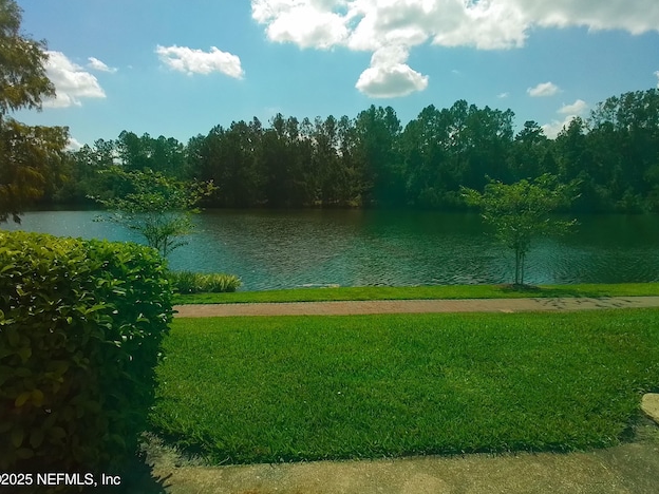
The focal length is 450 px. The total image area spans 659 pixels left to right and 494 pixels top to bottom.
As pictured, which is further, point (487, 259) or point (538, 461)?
point (487, 259)

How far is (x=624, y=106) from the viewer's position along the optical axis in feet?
230

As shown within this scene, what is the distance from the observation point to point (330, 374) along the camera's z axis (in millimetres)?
4627

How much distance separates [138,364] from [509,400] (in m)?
3.11

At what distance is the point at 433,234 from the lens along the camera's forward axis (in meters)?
37.3

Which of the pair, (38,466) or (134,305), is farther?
(134,305)

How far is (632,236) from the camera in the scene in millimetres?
36089

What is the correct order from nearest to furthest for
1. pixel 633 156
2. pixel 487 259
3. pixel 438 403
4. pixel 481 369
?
1. pixel 438 403
2. pixel 481 369
3. pixel 487 259
4. pixel 633 156

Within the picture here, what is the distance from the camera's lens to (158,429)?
141 inches

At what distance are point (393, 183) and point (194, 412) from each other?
75094 mm

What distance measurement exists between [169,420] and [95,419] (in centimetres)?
144

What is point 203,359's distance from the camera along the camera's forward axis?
205 inches

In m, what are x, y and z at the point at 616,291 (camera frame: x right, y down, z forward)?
(8.77, 1.37, 13.88)

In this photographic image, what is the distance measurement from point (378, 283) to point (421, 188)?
192 feet

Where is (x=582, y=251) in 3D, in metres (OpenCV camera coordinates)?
(15.64, 0.29, 28.06)

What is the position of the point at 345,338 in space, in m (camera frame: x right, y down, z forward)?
(0.22, 1.23, 6.09)

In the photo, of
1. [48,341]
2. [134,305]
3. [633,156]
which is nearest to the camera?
[48,341]

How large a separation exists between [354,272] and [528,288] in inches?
309

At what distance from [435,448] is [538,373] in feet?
6.60

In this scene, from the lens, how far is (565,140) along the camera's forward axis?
2778 inches

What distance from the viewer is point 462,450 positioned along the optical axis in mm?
3242

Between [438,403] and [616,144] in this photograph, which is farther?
[616,144]

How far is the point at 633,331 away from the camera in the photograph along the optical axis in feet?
20.7
